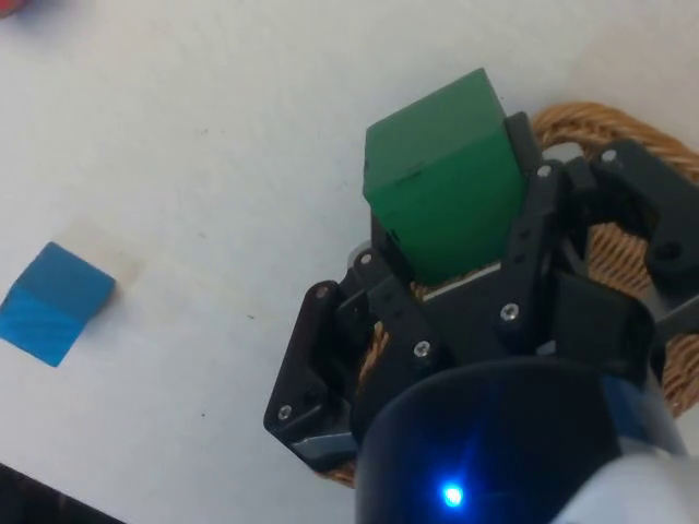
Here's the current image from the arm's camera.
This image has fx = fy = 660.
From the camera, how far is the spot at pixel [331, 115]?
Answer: 378 millimetres
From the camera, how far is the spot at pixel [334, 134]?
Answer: 384 millimetres
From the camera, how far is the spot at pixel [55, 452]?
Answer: 575 millimetres
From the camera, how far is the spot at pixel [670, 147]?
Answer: 302 millimetres
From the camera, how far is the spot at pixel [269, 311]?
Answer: 463 millimetres
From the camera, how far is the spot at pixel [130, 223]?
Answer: 433 millimetres
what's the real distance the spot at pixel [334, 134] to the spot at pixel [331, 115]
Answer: 12 millimetres
